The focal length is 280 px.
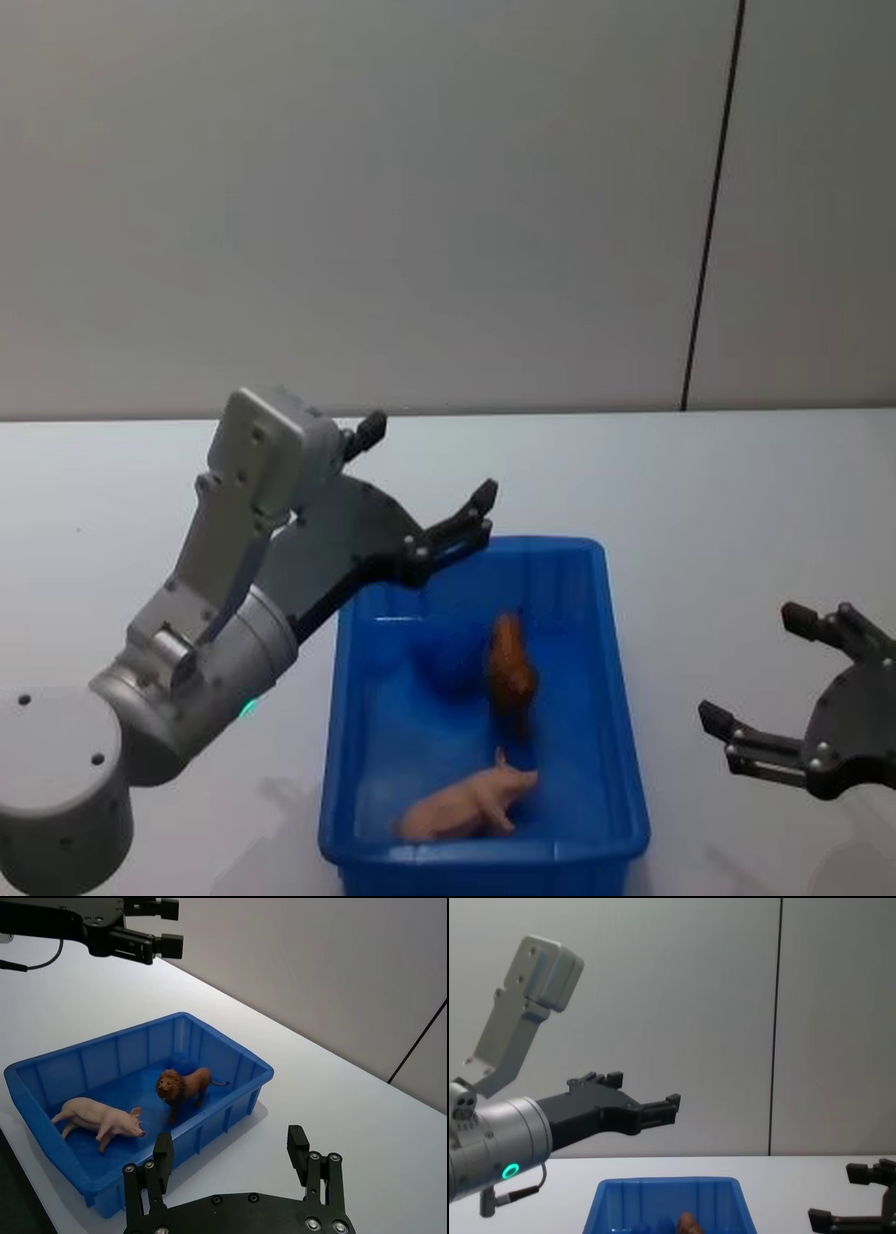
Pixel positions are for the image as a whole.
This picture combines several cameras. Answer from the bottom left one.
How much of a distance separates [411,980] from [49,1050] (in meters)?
0.560

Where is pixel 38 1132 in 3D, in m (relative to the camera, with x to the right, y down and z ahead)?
(-0.153, 0.055, 0.227)

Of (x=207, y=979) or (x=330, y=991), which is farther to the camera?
(x=207, y=979)

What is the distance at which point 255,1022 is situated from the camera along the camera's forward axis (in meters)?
0.584

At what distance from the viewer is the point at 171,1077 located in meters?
0.303

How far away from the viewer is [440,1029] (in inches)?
16.21

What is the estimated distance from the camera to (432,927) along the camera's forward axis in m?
0.377

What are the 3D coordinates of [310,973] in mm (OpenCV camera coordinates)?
(168, -175, 519)

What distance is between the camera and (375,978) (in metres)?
0.447

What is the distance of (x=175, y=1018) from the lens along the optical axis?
1.341 ft

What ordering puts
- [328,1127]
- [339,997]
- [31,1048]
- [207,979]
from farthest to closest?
[207,979], [339,997], [31,1048], [328,1127]

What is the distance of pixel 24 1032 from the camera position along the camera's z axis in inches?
17.06

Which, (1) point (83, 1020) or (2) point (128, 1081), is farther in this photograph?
(1) point (83, 1020)

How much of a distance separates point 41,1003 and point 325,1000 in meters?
0.531

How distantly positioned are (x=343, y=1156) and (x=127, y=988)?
0.534 meters

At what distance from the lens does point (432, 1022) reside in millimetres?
418

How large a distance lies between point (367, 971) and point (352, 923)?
0.266 ft
